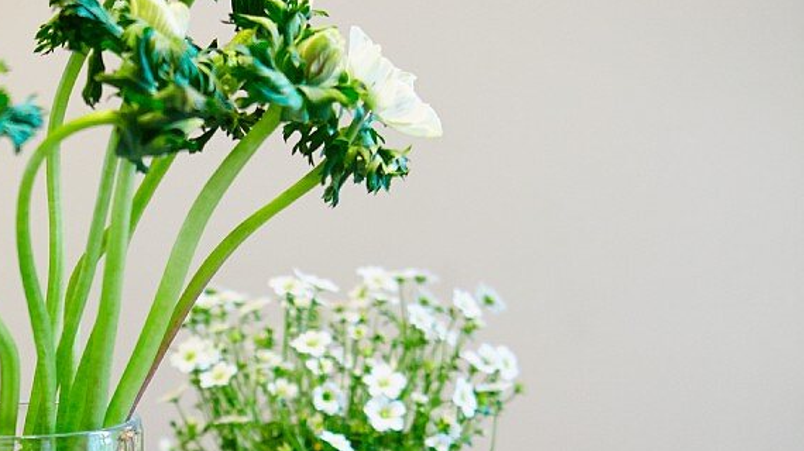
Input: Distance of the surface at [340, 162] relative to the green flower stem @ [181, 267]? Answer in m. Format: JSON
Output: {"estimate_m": 0.078}
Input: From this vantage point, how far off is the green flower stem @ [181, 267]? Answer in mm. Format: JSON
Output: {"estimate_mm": 915}
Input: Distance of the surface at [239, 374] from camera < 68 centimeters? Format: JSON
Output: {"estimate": false}
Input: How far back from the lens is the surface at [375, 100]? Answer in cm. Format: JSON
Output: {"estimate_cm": 88.1}
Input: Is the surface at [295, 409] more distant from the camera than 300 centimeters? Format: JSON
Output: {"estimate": false}
